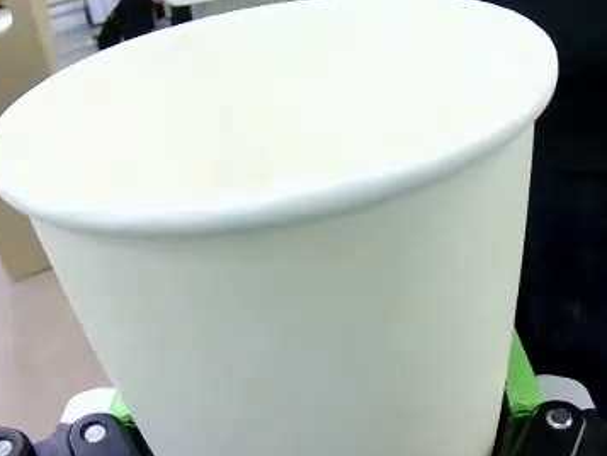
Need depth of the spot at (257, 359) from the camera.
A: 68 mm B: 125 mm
A

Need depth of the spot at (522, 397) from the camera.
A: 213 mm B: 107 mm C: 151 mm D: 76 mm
B

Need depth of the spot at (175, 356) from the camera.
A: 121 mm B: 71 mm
B

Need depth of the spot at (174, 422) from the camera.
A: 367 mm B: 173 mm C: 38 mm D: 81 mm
D

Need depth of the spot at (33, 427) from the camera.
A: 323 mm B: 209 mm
A

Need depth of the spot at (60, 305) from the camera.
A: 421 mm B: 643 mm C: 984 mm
A

